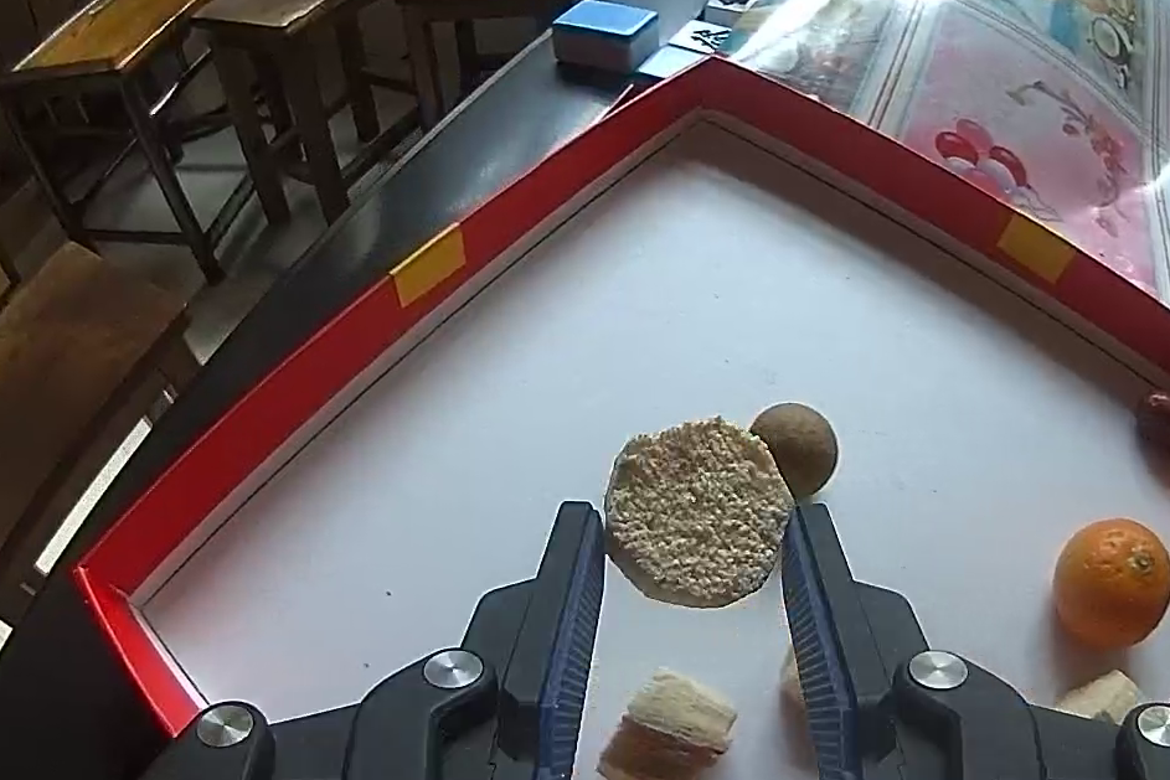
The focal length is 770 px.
Measure the width of the round beige grainy slice from the image.
A. 0.3 centimeters
B. 1.3 centimeters
C. 0.6 centimeters
D. 2.8 centimeters
Answer: D
Please tell me the depth of the round beige grainy slice as seen from the camera.
A. 11.4 centimeters
B. 21.8 centimeters
Answer: A
Which is the far one, the red-rimmed white tray or the chair?
A. the chair
B. the red-rimmed white tray
Answer: A
Let me check the distance from the red-rimmed white tray at (947, 365) to the round beige grainy slice at (696, 525).
A. 13.6 centimeters
B. 3.4 centimeters
C. 6.8 centimeters
D. 1.7 centimeters
Answer: A
